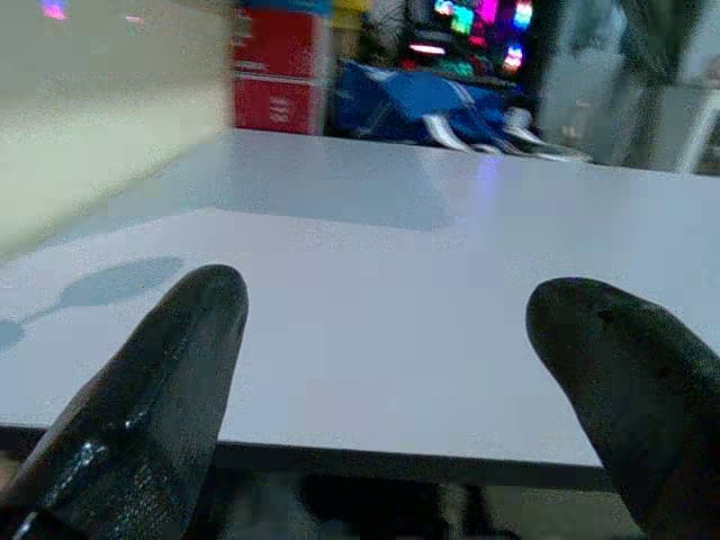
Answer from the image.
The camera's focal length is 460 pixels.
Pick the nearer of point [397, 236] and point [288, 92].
Point [397, 236].
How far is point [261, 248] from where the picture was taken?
Roughly 14.6 inches.
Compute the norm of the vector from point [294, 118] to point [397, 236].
Roughly 21.2 inches.
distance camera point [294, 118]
Roughly 34.0 inches.
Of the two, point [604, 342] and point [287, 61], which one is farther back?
Point [287, 61].
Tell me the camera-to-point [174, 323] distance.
Roughly 2.8 inches.
